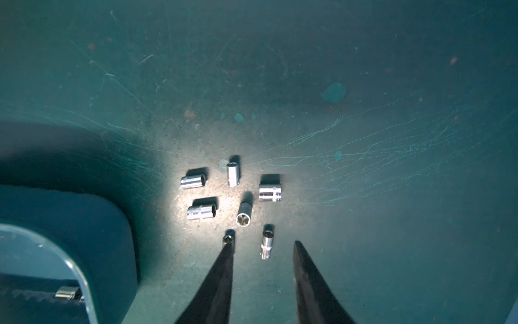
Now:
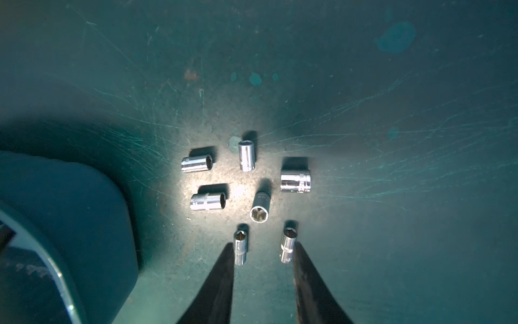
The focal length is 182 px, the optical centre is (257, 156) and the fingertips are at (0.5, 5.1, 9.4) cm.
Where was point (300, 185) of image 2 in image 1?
[273, 195]
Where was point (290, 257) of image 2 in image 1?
[270, 254]
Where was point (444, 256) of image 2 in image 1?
[382, 245]
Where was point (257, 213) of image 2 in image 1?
[241, 219]
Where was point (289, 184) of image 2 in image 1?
[265, 195]
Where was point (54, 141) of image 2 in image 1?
[65, 166]
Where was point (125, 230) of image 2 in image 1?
[128, 241]
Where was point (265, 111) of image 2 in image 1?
[247, 140]
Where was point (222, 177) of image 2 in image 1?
[213, 191]
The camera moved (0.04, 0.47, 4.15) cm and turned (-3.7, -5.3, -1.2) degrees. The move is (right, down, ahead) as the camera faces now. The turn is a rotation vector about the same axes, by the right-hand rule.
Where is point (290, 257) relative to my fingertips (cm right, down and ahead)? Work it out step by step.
Match in image 1: (270, 254)
Lens distortion: small, but non-square pixels can throw off triangulation
Depth ≈ 15.1 cm
Right of the camera ≈ 2.8 cm
Down from the camera ≈ 7.8 cm
Offset = (right, down, depth) - fingertips = (2.8, 7.8, 15.1) - (0.5, 5.1, 9.4) = (2.3, 2.7, 5.7) cm
Would closing now pinch that exact spot? no
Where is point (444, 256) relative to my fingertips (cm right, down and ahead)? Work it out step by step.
Match in image 1: (382, 245)
Lens distortion: small
Without the rotation = (382, 245) rotated by (3.7, 5.3, 1.2) degrees = (402, 239)
Shift in x = 402 - 444 = -42 px
Pixels from centre = 402 - 257 = 145 px
Depth = (focal length * move right - pixels from centre * move ahead) / shift = (182 * 0.04 - 145 * 4.15) / (-42) = (7.28 - 601.75) / (-42) = -594.47 / (-42) = 14.2 cm
Right of the camera ≈ 14.7 cm
Down from the camera ≈ 7.3 cm
Offset = (right, down, depth) - fingertips = (14.7, 7.3, 14.2) - (0.5, 5.1, 9.4) = (14.2, 2.2, 4.8) cm
Would closing now pinch that exact spot? no
